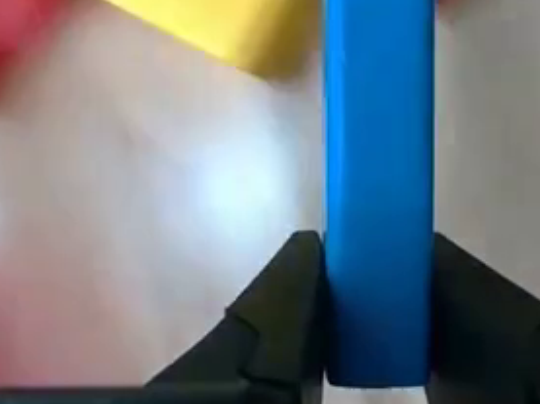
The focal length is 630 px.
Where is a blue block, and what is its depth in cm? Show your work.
Pixel: (377, 94)
Endpoints: (323, 93), (431, 95)
Size in the image = sqrt((431 - 323)**2 + (95 - 93)**2) = 108 px
Actual size ~ 1.4 cm
Distance from the camera = focal length * actual size / size in the image = 630 * 1.4 / 108 = 8.2 cm
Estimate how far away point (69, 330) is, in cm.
18.0
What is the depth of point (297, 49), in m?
0.158
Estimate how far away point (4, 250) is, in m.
0.184
